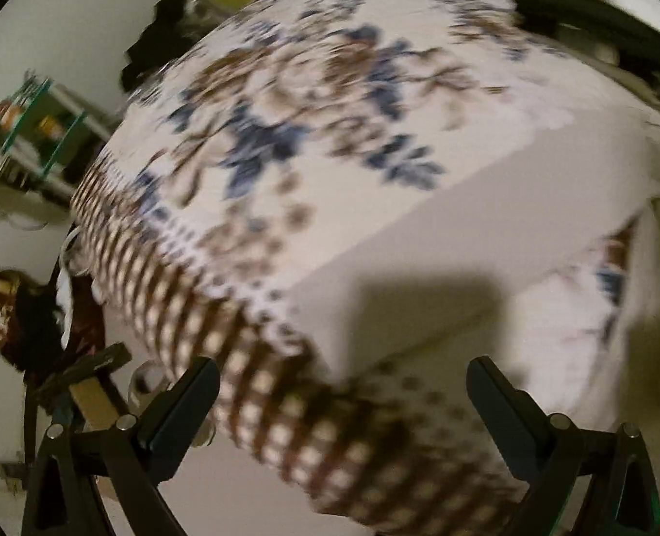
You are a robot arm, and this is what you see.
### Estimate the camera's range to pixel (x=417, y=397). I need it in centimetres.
20.0 cm.

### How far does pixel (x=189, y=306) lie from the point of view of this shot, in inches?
10.2 in.

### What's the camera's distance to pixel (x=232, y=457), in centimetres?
60.4 cm.

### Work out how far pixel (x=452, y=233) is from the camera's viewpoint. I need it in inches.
9.1 in.

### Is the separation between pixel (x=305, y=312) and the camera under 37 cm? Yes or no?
Yes.

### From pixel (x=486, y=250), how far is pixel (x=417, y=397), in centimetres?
13.0 cm.

